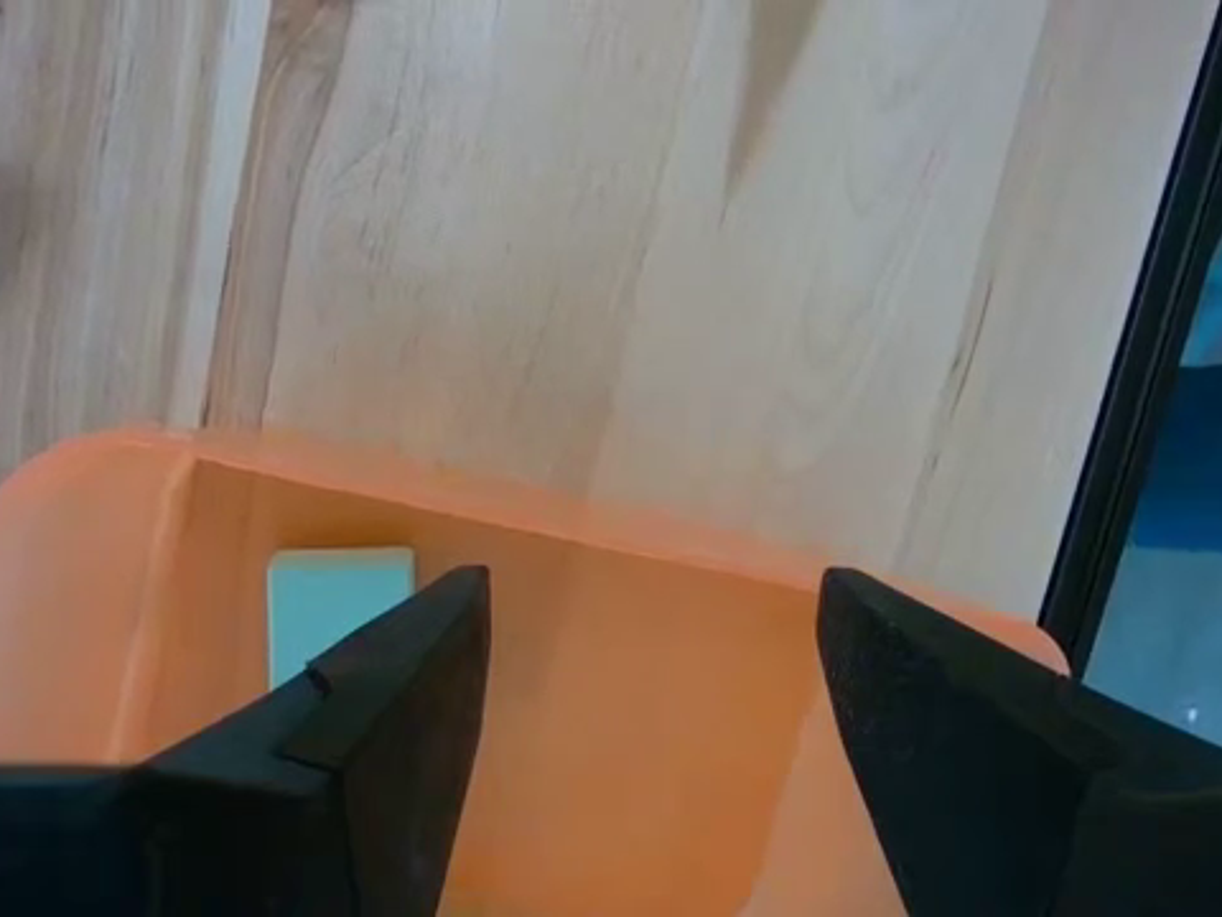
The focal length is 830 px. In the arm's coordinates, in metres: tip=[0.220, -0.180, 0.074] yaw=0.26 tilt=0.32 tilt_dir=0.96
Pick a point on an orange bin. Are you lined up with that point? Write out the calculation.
Orange bin: at (108, 587)
Going straight down, the gripper lands at: (544, 492)
Error right in the picture ≈ -0.097 m
Error up in the picture ≈ -0.017 m
Picture right, in the arm's axes = (cos(yaw), sin(yaw)) = (cos(0.26), sin(0.26)) = (0.966, 0.257)
Picture up, in the arm's axes = (-sin(yaw), cos(yaw)) = (-0.257, 0.966)
Move = error right × picture right + error up × picture up = -0.097 × (0.966, 0.257) + (-0.017) × (-0.257, 0.966) = (-0.089, -0.041) m
New position = tip + move = (0.220, -0.180) + (-0.089, -0.041) = (0.131, -0.221) m
Length of the move = √((-0.089)² + (-0.041)²) = 0.098 m
Lined up (within 0.02 m)? 0.098 ≥ 0.02, so no
